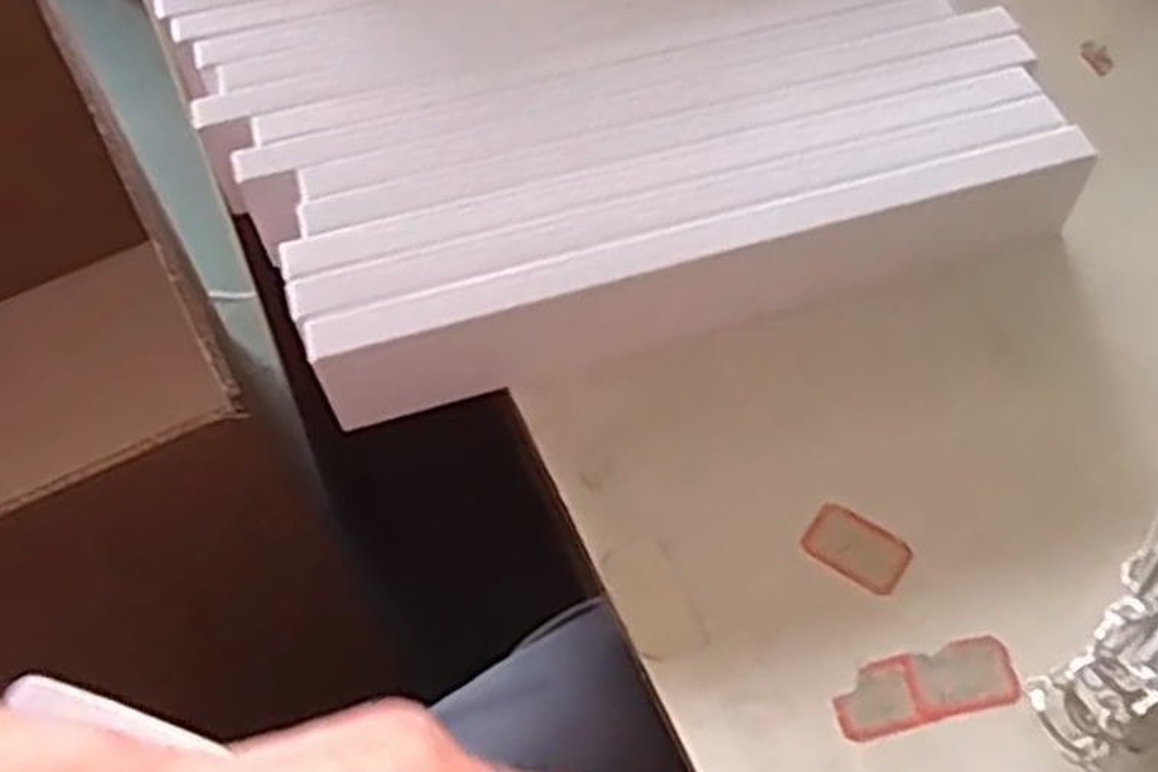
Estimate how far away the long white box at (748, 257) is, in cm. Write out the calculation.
Edge pixels: (315, 378), (1097, 161)
Physical size ≈ 31.5 cm
Apparent size = √((1097 − 315)² + (378 − 161)²) = 812 px
Focal length ≈ 1130 px
Distance = focal length × physical size / apparent size = 1130 × 31.5 / 812 = 43.8 cm
